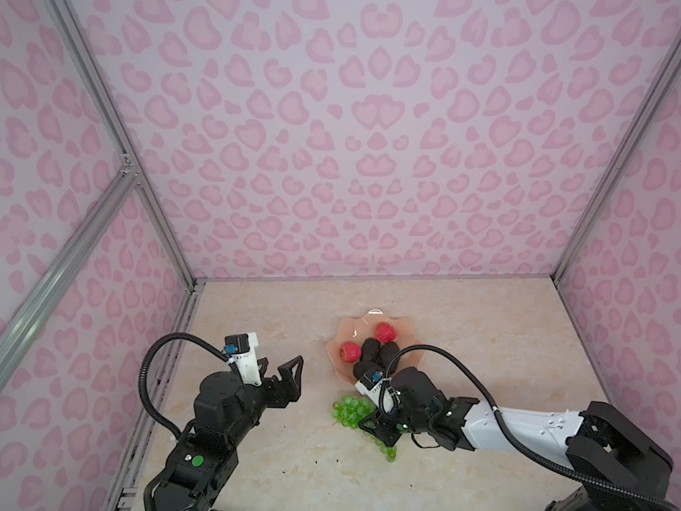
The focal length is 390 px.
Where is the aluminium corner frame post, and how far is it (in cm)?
(63, 13), 71.3 cm
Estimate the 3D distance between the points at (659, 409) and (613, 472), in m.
0.60
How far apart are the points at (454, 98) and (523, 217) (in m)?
0.41
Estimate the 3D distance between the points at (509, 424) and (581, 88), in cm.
76.5
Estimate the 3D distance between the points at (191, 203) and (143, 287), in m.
0.26
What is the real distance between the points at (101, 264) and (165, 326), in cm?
32.1
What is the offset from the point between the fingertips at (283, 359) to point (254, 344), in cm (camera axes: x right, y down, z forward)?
-3.2, -3.7, -9.3
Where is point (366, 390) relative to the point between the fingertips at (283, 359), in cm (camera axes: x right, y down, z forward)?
16.3, 6.6, 2.4
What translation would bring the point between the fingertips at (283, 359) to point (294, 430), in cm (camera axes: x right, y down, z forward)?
-0.3, 19.0, 16.6
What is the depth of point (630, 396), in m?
0.97
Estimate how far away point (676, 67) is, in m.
0.78
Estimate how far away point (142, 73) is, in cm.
82.1
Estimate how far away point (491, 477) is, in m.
0.85
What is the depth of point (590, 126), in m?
0.91
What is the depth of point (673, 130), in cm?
82.2
